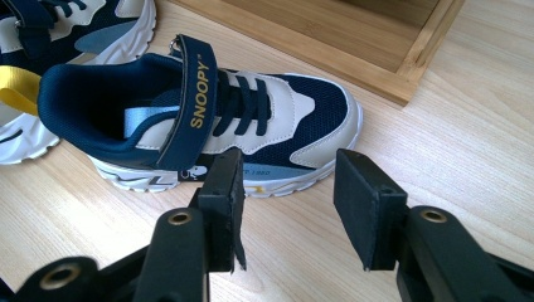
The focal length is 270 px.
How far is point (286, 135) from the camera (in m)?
0.184
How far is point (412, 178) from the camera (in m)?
0.213
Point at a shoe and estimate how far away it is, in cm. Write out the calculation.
Pixel: (234, 115)
Edge pixels: (37, 106), (361, 123)
Size in pixels = √((361 − 37)² + (123 − 106)²) = 324 px
Real size ≈ 20.1 cm
Depth = focal length × real size / size in pixels = 270 × 20.1 / 324 = 16.8 cm
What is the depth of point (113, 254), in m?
0.224
